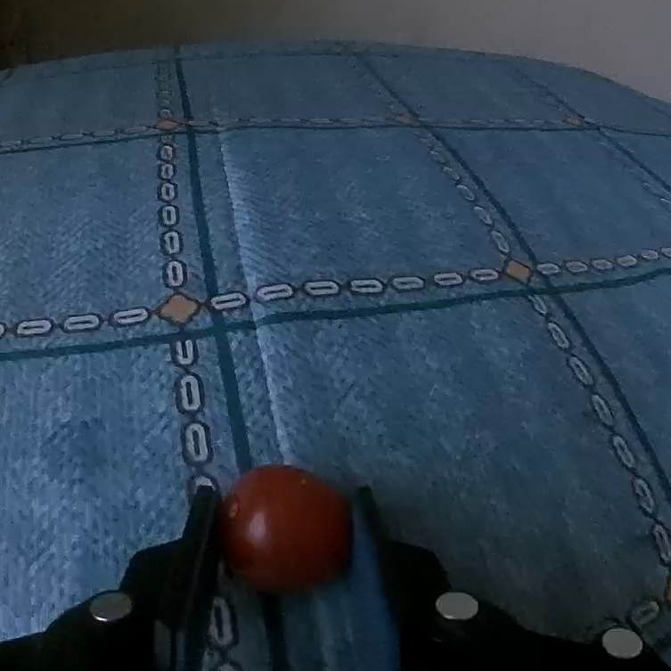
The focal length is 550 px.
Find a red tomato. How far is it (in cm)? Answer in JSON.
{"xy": [282, 521], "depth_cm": 11.3}
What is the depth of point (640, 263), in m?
0.23
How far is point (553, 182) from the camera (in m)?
0.27
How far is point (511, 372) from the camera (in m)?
0.18
